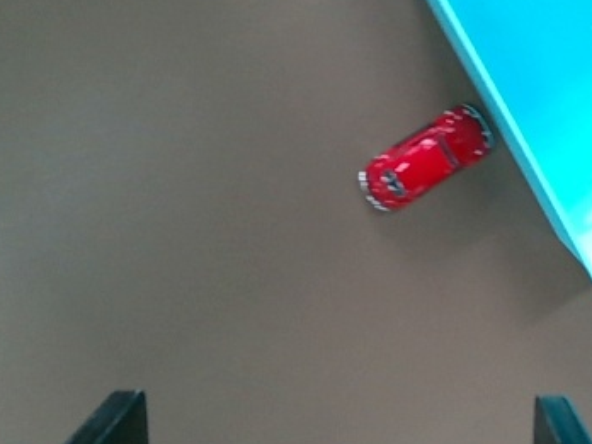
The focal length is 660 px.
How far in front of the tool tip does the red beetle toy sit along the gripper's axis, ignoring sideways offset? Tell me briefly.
14.6 inches forward.
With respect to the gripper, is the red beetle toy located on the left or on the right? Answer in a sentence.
That's right.
